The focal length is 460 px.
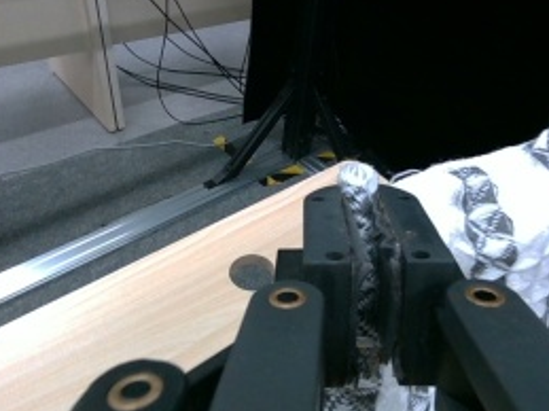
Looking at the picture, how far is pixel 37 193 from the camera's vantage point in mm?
1462

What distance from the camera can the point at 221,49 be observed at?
2.22 metres

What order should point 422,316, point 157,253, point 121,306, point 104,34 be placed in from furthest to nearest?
point 104,34, point 157,253, point 121,306, point 422,316

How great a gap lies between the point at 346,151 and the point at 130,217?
71.5 centimetres

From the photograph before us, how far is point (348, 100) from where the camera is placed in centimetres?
146.2

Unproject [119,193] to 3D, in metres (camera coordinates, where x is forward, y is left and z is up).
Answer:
(1.494, 0.480, 0.038)

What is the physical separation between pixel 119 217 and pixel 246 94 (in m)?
0.56

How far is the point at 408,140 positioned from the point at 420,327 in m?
1.34

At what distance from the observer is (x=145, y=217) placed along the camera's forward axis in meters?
1.41

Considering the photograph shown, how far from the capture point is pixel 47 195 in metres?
1.46

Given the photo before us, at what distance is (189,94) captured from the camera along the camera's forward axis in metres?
1.95

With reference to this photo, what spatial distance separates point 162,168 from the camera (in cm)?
159.7

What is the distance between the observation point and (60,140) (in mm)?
1658

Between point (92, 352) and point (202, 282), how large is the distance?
4.62 inches

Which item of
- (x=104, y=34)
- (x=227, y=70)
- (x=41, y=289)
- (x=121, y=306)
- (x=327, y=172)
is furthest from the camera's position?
(x=227, y=70)

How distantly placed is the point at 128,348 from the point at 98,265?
92.6 centimetres

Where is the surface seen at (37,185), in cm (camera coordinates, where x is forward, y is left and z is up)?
(148.6, 72.5, 6.4)

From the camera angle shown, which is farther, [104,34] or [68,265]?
[104,34]

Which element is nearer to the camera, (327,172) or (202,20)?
(327,172)

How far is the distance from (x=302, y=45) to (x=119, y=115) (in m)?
0.74

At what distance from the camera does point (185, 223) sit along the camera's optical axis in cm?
142.3

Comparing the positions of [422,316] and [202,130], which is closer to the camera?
[422,316]

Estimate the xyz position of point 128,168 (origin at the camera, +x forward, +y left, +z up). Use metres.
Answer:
(1.583, 0.482, 0.125)
